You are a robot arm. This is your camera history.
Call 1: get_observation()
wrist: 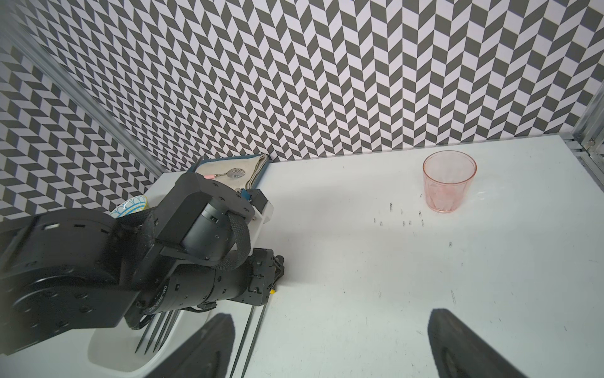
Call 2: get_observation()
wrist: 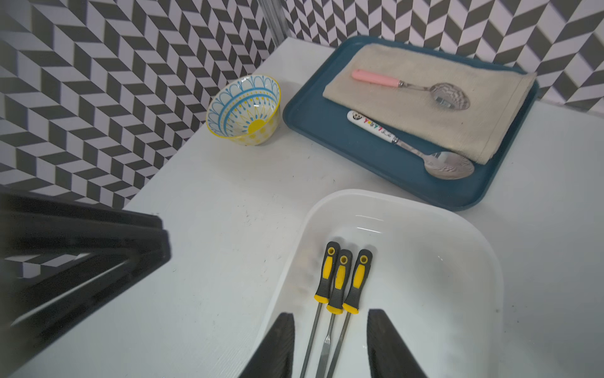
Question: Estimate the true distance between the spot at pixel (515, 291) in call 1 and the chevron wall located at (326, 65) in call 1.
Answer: 463 mm

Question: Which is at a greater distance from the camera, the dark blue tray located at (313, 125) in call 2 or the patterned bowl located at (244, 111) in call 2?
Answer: The patterned bowl

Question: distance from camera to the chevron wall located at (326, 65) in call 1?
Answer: 434 mm

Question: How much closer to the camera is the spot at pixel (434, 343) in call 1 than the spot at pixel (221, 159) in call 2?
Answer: 288 mm

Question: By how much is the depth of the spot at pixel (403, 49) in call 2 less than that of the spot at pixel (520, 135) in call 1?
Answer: 99 mm

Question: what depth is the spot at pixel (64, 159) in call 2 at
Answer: 339 mm

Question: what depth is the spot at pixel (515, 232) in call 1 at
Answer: 321 mm

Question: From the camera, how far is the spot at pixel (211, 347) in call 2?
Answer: 248 mm

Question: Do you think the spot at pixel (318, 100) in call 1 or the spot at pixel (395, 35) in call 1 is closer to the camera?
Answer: The spot at pixel (395, 35) in call 1

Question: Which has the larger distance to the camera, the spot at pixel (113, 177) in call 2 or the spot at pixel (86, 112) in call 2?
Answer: The spot at pixel (113, 177) in call 2

